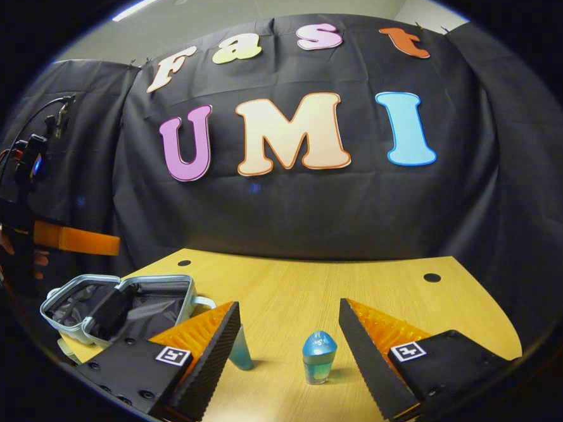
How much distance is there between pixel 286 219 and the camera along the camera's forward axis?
65.1 cm

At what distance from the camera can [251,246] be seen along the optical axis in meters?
0.721

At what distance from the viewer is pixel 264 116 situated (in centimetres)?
61.3

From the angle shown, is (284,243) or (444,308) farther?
(284,243)

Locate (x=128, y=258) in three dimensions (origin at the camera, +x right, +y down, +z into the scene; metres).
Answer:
(-0.867, 0.295, 0.880)

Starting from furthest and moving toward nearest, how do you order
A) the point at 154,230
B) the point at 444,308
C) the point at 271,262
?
the point at 154,230 > the point at 271,262 > the point at 444,308

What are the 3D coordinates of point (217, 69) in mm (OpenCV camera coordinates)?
(-284, -700, 644)

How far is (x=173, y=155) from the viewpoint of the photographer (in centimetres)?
69.4

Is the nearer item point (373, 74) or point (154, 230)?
point (373, 74)

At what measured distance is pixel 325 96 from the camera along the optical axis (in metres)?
0.572

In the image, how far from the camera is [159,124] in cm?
71.3

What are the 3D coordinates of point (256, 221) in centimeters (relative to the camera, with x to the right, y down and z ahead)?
(-8.6, 3.9, 68.2)

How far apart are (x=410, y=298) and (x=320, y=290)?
23.8 centimetres

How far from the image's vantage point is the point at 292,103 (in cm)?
60.0

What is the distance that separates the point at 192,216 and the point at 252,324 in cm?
53.2

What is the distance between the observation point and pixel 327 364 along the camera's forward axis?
0.170 metres

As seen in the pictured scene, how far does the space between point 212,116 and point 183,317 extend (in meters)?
0.717

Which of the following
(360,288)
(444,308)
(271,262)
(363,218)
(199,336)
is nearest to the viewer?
(199,336)

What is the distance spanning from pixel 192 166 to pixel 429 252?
92.1cm

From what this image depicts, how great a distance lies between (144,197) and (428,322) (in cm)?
113.0

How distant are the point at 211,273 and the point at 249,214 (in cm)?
26.1

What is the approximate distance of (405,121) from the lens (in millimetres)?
505
